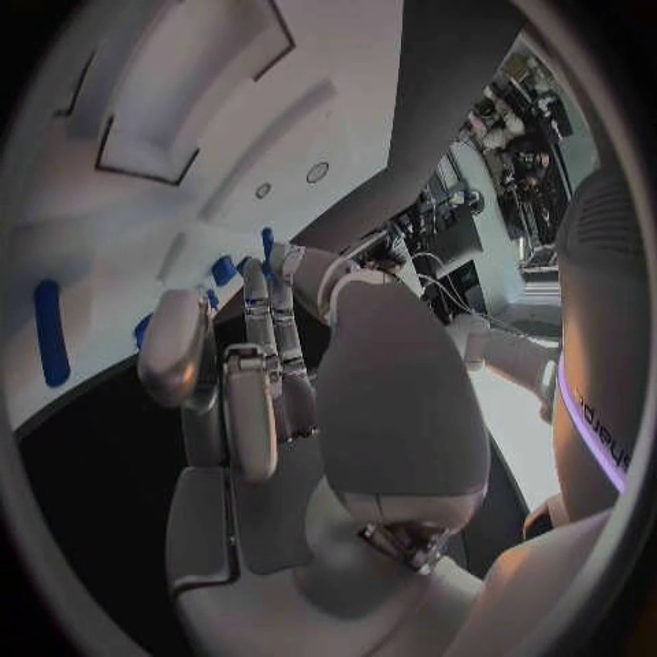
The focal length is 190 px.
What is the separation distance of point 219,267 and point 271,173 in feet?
0.311

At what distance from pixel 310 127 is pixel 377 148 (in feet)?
0.336

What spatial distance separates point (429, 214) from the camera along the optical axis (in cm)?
115.6

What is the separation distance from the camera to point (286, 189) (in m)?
0.137

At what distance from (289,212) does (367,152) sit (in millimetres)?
97

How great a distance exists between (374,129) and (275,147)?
96 millimetres

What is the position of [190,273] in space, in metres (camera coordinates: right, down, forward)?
(-0.128, -0.043, 0.149)

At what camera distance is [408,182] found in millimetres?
314

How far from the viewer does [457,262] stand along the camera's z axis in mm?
1155

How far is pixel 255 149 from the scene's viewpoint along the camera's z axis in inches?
3.32

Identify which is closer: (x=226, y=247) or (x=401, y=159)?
(x=226, y=247)

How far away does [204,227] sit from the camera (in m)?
0.115

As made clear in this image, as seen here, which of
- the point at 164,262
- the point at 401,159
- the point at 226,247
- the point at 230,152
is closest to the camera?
the point at 230,152

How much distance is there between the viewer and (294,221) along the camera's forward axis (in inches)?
8.21

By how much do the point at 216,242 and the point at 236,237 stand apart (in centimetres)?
2.0

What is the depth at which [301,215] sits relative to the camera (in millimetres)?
207

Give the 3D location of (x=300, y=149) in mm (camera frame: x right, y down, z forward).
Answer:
(-16, -99, 105)

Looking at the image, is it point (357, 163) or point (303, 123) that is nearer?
point (303, 123)

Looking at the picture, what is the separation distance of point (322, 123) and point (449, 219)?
1516mm

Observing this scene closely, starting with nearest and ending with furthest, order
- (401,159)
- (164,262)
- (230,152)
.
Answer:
(230,152) < (164,262) < (401,159)

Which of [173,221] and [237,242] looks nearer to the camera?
[173,221]

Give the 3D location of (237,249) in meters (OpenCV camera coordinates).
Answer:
(-0.090, -0.066, 0.175)

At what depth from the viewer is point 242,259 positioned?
200mm
